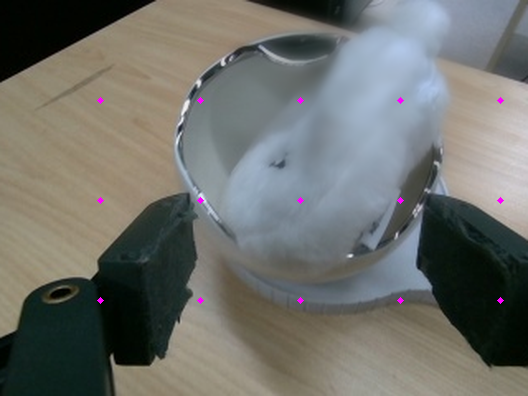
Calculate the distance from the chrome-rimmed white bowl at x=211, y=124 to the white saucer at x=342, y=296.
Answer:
Just about 0.128 metres.
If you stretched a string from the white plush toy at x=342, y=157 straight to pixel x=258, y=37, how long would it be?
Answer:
Around 0.347 metres.
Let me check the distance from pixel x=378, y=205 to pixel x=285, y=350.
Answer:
Somewhere around 0.121 metres.
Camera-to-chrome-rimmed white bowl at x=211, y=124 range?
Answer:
I'd say 0.222 metres.
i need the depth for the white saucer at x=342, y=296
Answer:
Depth: 0.204 metres.
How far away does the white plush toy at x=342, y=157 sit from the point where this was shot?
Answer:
About 0.117 metres from the camera.
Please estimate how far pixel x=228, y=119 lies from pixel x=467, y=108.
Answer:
They're about 0.232 metres apart.
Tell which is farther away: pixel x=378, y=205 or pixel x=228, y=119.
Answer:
That's pixel x=228, y=119.
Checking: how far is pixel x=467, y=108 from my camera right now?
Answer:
Depth: 0.321 metres.
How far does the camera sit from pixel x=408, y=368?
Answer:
Roughly 0.191 metres from the viewpoint.
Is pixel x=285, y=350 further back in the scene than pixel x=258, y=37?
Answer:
No
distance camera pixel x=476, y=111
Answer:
About 0.318 metres from the camera.
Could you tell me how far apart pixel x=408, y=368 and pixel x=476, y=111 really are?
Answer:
Best guess: 0.243 metres.
